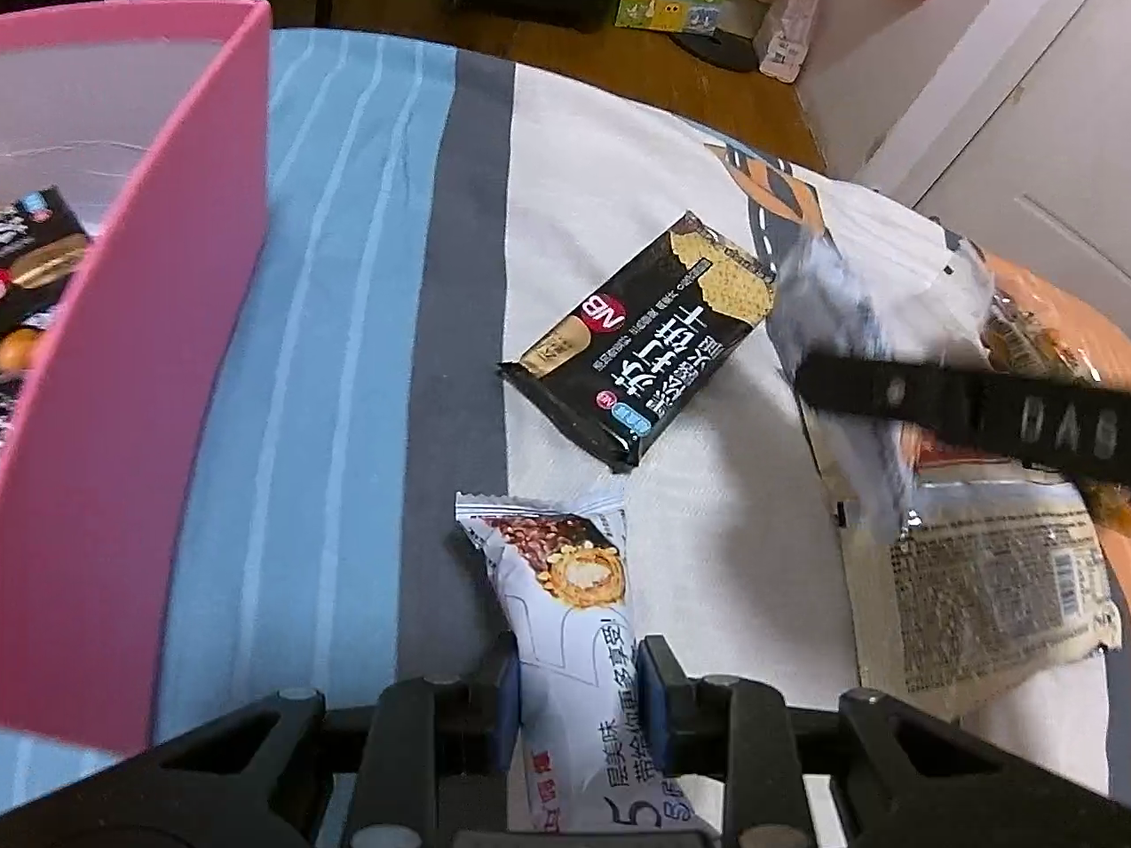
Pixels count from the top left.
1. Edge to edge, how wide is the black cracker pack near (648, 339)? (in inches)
roughly 2.1 in
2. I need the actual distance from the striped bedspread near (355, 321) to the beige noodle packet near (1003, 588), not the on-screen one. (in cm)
roughly 25.8 cm
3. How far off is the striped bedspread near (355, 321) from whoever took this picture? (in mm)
roughly 223 mm
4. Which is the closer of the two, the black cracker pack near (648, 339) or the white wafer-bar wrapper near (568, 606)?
the white wafer-bar wrapper
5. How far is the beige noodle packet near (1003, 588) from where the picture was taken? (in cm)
roughly 21.0 cm
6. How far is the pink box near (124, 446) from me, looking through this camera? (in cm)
roughly 12.6 cm
